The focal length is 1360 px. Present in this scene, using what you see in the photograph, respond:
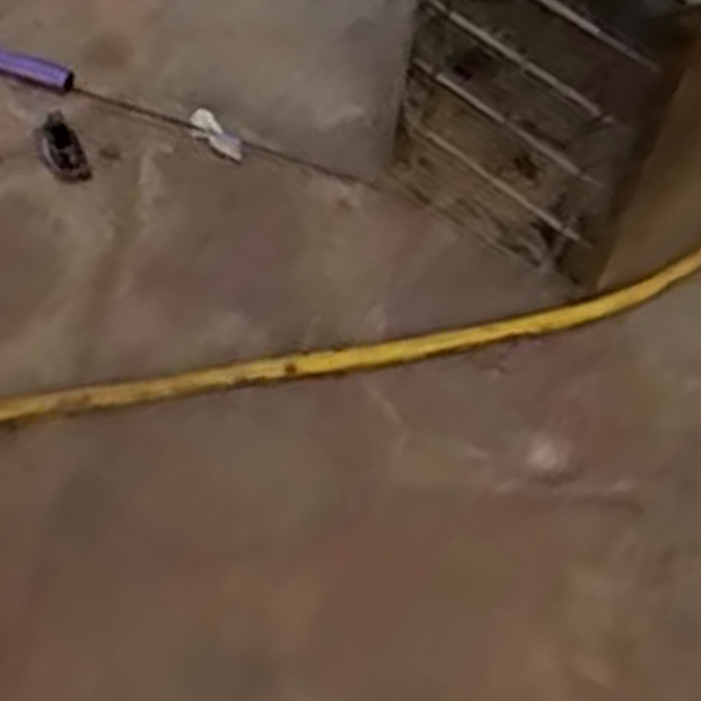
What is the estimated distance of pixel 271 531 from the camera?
550 millimetres

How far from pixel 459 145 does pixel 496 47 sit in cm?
6.5

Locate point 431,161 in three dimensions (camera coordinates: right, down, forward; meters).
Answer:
(0.037, -0.087, 0.617)

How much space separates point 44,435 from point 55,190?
0.138 metres

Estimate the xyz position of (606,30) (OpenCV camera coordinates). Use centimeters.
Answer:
(9.4, -11.7, 49.0)

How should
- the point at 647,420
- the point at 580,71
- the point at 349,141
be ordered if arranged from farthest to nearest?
the point at 349,141, the point at 647,420, the point at 580,71

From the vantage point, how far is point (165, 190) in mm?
644

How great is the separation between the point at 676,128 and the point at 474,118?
0.095 metres

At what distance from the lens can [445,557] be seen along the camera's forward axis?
54.4cm

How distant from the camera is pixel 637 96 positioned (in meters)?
0.502

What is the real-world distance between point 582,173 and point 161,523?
0.220 metres

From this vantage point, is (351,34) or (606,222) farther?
(351,34)

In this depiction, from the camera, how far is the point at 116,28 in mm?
712

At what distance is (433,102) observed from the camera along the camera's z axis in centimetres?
58.9

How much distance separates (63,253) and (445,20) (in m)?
0.205

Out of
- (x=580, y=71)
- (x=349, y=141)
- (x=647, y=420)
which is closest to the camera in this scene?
(x=580, y=71)

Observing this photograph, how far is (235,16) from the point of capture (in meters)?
0.726

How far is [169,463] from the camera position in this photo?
56.1 centimetres

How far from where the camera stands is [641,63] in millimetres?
488

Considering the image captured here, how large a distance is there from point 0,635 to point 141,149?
0.254 metres

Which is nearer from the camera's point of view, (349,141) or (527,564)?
(527,564)

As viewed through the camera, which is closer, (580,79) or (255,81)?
(580,79)

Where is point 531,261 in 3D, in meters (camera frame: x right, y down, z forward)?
(0.081, -0.040, 0.609)
